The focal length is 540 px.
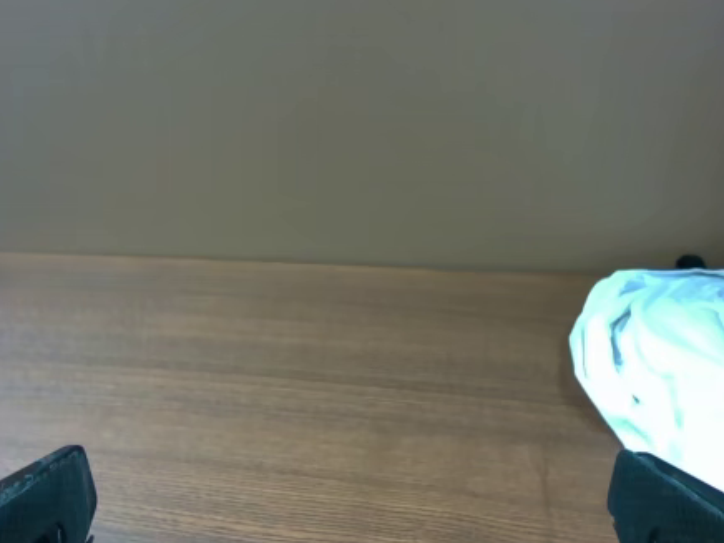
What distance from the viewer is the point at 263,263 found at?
0.65 m

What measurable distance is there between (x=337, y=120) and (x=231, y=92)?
11.7cm

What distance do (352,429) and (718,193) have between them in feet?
1.47

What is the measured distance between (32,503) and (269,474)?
0.942 ft

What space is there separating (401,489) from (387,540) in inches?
1.51

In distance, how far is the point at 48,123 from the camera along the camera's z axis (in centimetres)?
61.7

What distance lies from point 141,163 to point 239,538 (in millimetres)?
462

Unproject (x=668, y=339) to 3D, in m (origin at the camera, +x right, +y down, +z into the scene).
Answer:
(0.253, 0.056, 0.440)

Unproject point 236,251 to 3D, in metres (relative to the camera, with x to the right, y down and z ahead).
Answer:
(-0.152, -0.024, 0.656)

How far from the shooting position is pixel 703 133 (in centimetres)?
52.3

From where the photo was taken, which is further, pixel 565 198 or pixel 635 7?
pixel 565 198

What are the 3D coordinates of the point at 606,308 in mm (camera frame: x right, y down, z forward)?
(231, 35, 506)

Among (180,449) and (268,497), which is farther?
(180,449)

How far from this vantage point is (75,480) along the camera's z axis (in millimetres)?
88

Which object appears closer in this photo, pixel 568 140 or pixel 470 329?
pixel 470 329

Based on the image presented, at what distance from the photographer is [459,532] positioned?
0.996 ft

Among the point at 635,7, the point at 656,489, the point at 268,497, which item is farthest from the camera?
the point at 635,7

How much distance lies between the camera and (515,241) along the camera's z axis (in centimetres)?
60.0

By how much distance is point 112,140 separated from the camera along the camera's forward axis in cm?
61.5

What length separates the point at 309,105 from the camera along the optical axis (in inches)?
22.24

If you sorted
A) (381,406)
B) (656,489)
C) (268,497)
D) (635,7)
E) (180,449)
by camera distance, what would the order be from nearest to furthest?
(656,489) → (268,497) → (180,449) → (381,406) → (635,7)

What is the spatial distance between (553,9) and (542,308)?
282 millimetres

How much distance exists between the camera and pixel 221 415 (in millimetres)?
398
